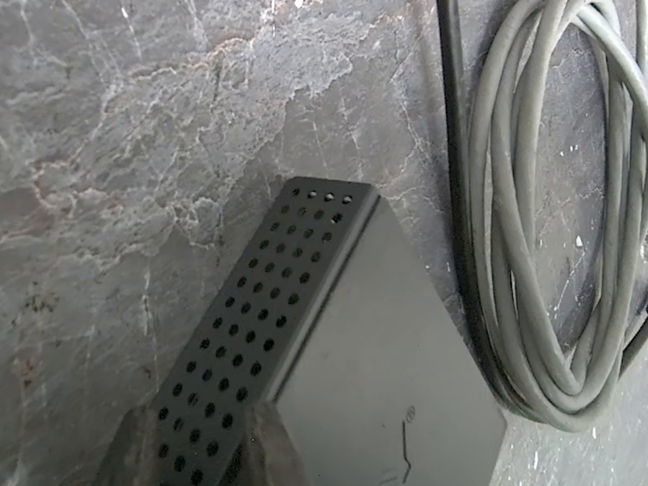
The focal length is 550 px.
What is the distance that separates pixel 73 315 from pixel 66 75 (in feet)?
0.14

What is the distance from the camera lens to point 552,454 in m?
0.32

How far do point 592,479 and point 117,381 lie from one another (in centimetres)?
32.7

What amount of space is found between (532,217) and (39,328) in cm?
17.0

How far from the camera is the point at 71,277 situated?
0.318ft

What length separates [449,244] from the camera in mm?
213

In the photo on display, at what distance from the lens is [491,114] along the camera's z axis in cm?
21.3

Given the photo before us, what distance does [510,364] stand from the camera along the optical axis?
0.23m

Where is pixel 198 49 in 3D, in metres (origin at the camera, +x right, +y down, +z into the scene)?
(-0.027, -0.039, 0.113)

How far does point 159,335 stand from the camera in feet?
0.38

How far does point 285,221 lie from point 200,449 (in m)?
0.05

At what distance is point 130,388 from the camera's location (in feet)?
0.37

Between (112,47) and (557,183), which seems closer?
(112,47)

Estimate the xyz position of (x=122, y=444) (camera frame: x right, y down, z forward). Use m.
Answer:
(-0.030, 0.027, 0.082)

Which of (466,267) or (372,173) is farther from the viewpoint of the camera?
(466,267)

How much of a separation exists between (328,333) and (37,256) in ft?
0.19

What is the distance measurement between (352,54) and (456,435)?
9.7 centimetres

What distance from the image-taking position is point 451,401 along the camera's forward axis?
15.7 centimetres

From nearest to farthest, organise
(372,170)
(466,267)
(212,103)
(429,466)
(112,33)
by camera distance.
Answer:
(112,33) < (212,103) < (429,466) < (372,170) < (466,267)

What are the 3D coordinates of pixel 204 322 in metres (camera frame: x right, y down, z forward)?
(-0.027, 0.016, 0.121)

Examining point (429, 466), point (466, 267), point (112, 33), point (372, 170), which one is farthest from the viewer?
point (466, 267)

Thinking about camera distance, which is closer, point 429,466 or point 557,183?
point 429,466

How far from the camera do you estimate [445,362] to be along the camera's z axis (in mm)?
153
